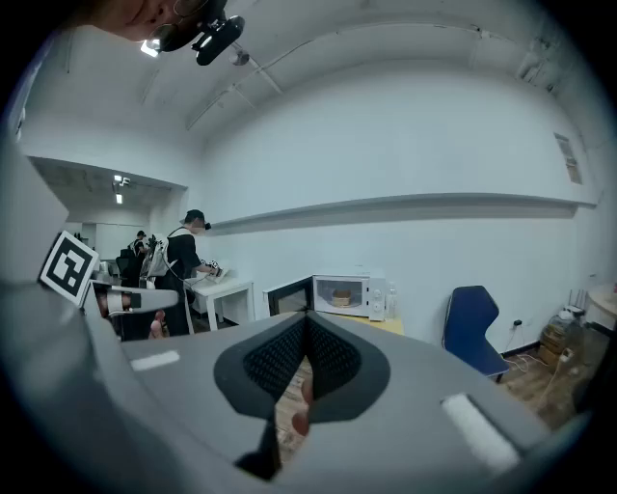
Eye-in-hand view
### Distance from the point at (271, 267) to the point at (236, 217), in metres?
approx. 0.719 metres

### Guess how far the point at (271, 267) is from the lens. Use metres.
approx. 1.560 metres

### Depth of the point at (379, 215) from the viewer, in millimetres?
approx. 1092 millimetres

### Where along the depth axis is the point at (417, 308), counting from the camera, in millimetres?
approx. 938 millimetres

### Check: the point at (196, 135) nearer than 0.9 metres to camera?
no

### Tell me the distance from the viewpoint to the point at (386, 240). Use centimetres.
approx. 106.8 centimetres

